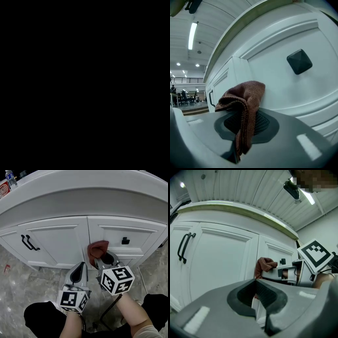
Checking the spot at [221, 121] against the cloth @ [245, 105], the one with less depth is the spot at [221, 121].
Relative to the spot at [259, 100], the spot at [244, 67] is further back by 0.025 meters.
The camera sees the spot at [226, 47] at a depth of 0.177 meters.
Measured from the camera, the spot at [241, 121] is 0.081 meters away.
